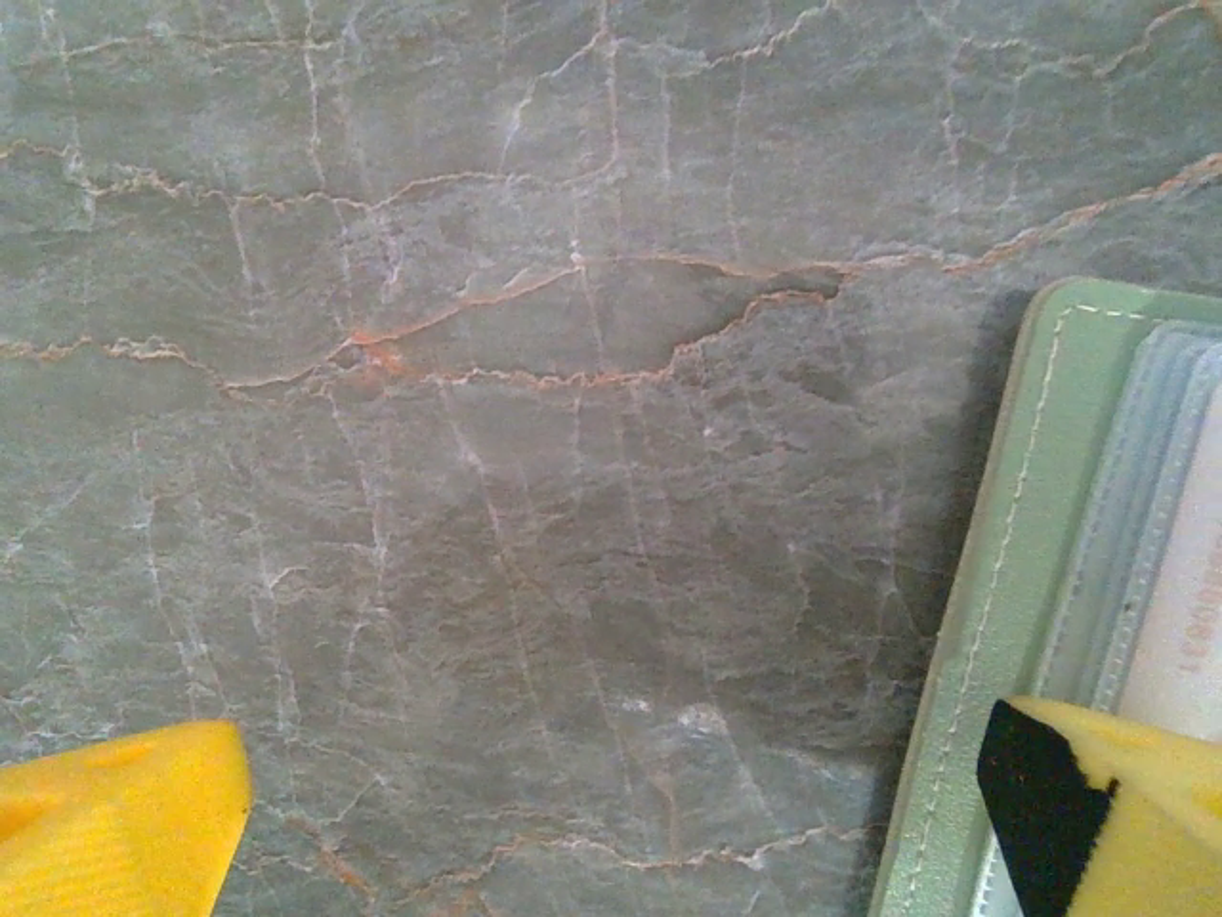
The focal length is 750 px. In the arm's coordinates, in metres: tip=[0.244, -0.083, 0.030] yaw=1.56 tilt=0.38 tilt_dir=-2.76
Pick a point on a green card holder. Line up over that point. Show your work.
Green card holder: pixel (1117, 362)
Spot straight below the gripper: (634, 670)
Offset right in the image ≈ 0.060 m
Offset up in the image ≈ 0.046 m
Image right, in the arm's axes = (cos(yaw), sin(yaw)) = (cos(1.56), sin(1.56)) = (0.011, 1.000)
Image up, in the arm's axes = (-sin(yaw), cos(yaw)) = (-1.000, 0.011)
Move = offset right × image right + offset up × image up = 0.060 × (0.011, 1.000) + 0.046 × (-1.000, 0.011) = (-0.045, 0.061) m
Target = tip + move = (0.244, -0.083) + (-0.045, 0.061) = (0.199, -0.022) m
Length of the move = √((-0.045)² + 0.061²) = 0.076 m
Lined up to begin with (within 0.02 m)? 0.076 ≥ 0.02, so no
